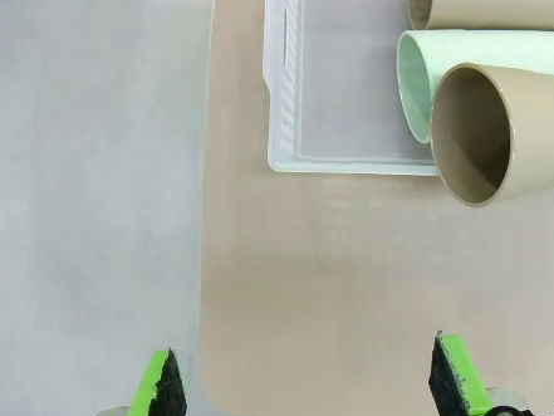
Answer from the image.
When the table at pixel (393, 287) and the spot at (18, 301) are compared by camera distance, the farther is the spot at (18, 301).
